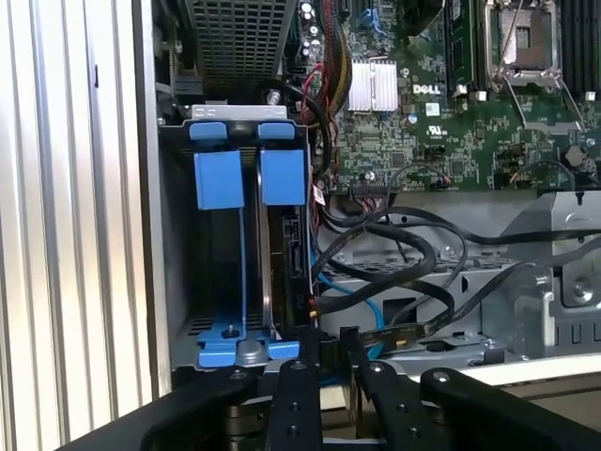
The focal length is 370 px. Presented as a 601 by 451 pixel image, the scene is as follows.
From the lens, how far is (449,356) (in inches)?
8.64

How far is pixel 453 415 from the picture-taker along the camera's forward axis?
4.18 inches

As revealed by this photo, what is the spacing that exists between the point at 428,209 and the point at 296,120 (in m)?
0.164

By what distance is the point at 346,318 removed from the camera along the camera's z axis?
0.787 feet

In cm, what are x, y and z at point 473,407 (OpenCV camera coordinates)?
(4.8, 4.8, 10.1)

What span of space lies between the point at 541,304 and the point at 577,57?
0.967 feet

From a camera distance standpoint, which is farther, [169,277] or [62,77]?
[62,77]

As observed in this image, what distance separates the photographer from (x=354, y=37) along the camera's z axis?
1.056 ft

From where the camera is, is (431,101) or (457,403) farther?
(431,101)

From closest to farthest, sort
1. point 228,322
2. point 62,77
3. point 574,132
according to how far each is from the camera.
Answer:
1. point 228,322
2. point 62,77
3. point 574,132

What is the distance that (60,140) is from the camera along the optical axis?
297 mm

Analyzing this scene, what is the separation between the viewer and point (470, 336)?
0.251m

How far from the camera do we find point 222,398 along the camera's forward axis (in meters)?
0.106

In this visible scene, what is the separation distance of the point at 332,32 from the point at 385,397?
0.228 m

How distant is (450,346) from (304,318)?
0.117 meters

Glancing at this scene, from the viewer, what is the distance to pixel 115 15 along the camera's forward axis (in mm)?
307

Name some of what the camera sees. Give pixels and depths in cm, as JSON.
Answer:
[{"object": "disk", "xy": [286, 264], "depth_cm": 18.2}]

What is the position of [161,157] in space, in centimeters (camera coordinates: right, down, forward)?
(-6.1, -3.2, 16.4)
